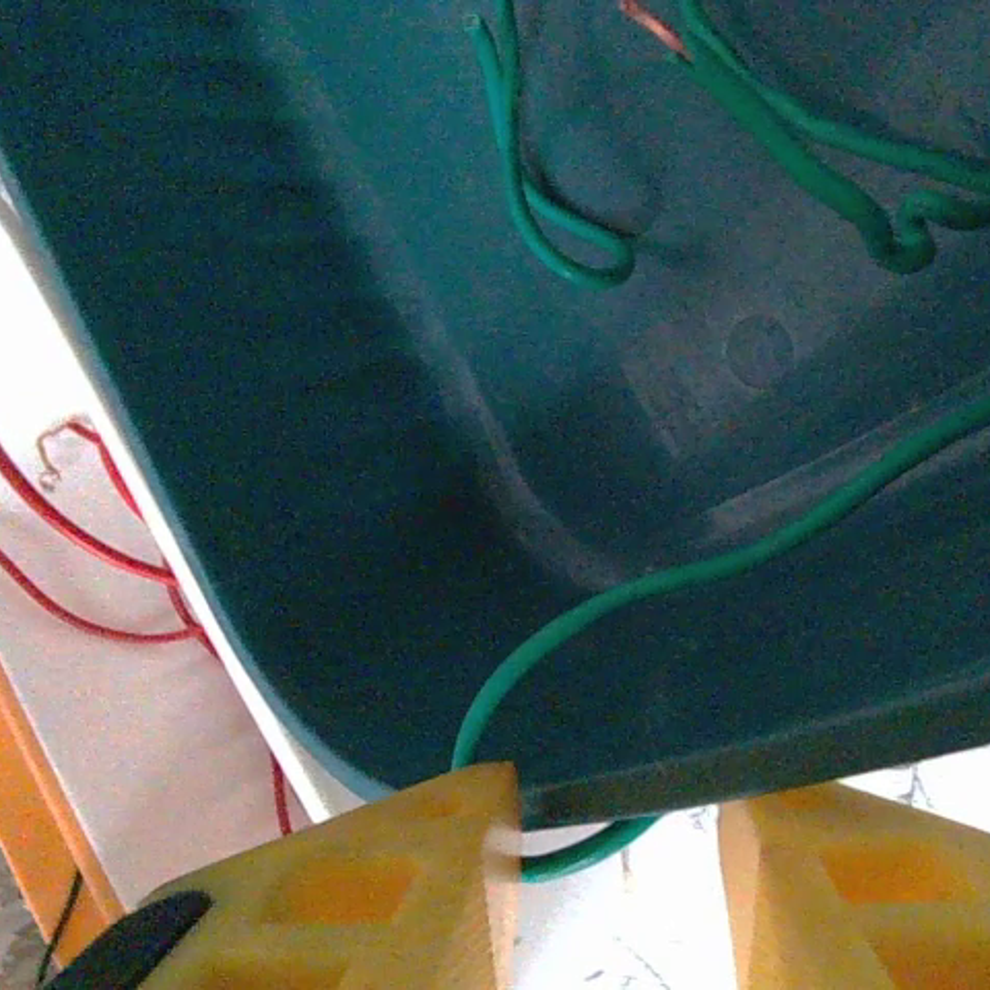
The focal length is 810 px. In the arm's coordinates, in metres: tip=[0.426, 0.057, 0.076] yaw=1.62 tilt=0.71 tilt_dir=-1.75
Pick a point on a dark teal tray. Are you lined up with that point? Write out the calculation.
Dark teal tray: at (409, 442)
Spot straight below the gripper: (620, 801)
Error right in the image ≈ -0.086 m
Error up in the image ≈ 0.024 m
Image right, in the arm's axes = (cos(yaw), sin(yaw)) = (cos(1.62), sin(1.62)) = (-0.049, 0.999)
Image up, in the arm's axes = (-sin(yaw), cos(yaw)) = (-0.999, -0.049)
Move = error right * image right + error up * image up = -0.086 * (-0.049, 0.999) + 0.024 * (-0.999, -0.049) = (-0.020, -0.087) m
New position = tip + move = (0.426, 0.057) + (-0.020, -0.087) = (0.406, -0.030) m
Length of the move = sqrt((-0.020)^2 + (-0.087)^2) = 0.089 m
Lined up (within 0.02 m)? 0.089 >= 0.02, so no
